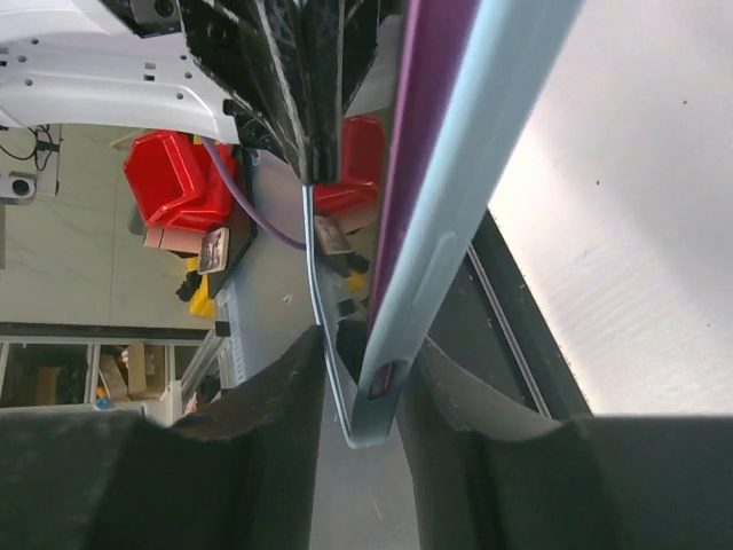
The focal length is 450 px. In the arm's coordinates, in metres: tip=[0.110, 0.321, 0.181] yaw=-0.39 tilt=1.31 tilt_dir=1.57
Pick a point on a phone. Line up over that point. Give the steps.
Phone: pixel (430, 126)
Where the gripper would land: (618, 351)
Gap right in the picture ≈ 0.081 m (measured in the arm's xy plane; from this camera angle, the point appears left of the landing spot)
Gap up in the picture ≈ 0.020 m
Picture right, in the arm's axes = (cos(yaw), sin(yaw)) = (cos(-0.39), sin(-0.39)) = (0.925, -0.380)
Picture up, in the arm's axes = (-sin(yaw), cos(yaw)) = (0.380, 0.925)
Move = gap right × picture right + gap up × picture up = 0.081 × (0.925, -0.380) + 0.020 × (0.380, 0.925) = (0.083, -0.012) m
New position = tip + move = (0.110, 0.321) + (0.083, -0.012) = (0.193, 0.309) m
Distance to move = √(0.083² + (-0.012)²) = 0.084 m
Lined up to begin with (within 0.02 m)? 0.084 ≥ 0.02, so no
